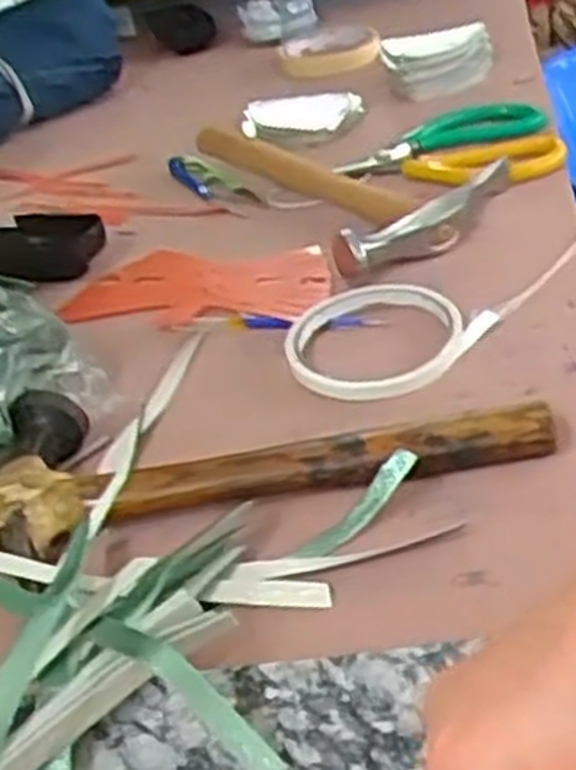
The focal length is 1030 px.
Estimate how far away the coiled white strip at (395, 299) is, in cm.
51.6
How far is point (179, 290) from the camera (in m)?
0.594
